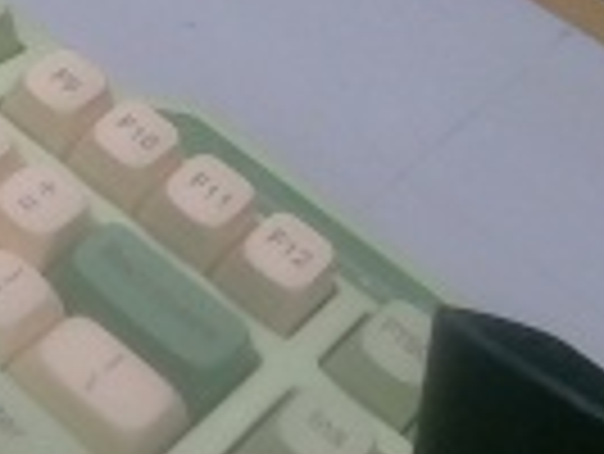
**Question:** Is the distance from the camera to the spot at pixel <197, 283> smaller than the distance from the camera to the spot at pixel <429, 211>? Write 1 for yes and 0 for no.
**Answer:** 1

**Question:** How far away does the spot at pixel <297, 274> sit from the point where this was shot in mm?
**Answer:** Around 184 millimeters

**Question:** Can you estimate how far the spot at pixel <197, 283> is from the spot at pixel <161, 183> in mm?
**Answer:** Around 27 millimeters

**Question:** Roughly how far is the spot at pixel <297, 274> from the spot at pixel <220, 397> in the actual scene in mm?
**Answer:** Around 29 millimeters

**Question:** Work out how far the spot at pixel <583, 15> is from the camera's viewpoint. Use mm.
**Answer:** Around 463 millimeters

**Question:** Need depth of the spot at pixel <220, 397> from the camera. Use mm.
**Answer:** Around 168 millimeters

